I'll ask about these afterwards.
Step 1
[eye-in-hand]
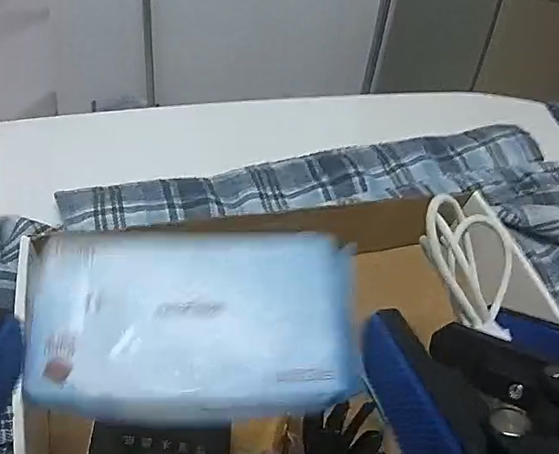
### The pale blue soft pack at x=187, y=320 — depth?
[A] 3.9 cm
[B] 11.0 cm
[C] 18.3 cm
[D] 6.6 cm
B

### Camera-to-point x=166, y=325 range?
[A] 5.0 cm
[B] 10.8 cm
B

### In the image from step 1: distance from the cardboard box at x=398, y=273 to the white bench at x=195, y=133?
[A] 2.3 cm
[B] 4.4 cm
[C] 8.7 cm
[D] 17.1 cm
D

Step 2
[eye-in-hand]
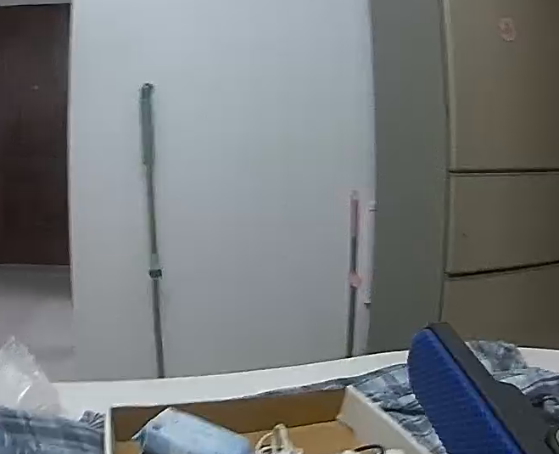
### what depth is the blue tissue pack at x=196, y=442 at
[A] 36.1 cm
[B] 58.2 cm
A

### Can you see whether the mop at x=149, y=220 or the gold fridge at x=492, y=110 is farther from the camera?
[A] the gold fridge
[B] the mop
B

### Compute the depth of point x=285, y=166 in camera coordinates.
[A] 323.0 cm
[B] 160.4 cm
B

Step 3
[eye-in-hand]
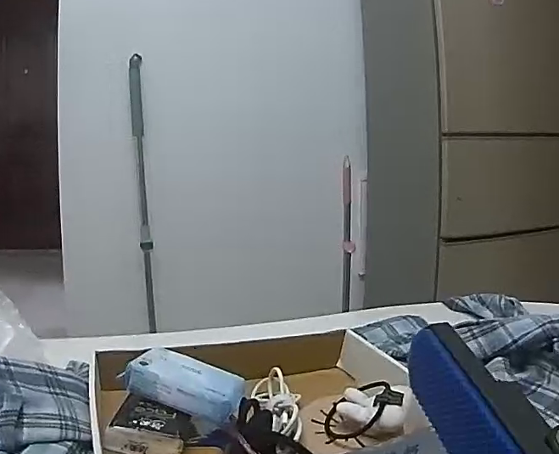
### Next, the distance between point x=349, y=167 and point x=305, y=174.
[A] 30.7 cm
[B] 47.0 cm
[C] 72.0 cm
A

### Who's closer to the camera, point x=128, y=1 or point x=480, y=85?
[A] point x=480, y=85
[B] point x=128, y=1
A

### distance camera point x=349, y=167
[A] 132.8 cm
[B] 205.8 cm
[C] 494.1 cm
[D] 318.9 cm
A

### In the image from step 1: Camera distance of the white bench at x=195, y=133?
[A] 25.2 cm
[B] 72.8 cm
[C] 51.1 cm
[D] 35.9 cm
D

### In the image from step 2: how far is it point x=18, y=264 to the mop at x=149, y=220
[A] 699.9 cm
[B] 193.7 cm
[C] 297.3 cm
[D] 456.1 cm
C

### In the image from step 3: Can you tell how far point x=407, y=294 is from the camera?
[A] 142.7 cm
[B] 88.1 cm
A

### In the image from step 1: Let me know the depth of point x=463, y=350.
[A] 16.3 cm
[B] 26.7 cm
A

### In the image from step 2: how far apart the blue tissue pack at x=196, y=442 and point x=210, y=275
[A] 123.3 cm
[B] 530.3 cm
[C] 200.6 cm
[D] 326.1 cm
A

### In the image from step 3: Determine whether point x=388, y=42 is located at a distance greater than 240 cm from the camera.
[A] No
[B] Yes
A

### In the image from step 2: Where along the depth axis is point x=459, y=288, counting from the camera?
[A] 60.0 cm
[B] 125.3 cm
B

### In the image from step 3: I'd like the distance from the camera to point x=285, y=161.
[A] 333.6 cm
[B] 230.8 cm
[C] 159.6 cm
C

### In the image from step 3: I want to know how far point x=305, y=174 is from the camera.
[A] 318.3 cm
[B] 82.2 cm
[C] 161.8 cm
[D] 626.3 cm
C

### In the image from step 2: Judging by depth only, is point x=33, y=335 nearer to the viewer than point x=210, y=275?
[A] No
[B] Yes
A

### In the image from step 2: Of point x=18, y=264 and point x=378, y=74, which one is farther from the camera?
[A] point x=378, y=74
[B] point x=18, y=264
B

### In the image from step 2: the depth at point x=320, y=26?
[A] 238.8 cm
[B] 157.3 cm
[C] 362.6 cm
B

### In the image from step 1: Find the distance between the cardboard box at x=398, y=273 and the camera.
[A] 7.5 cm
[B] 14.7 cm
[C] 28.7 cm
C

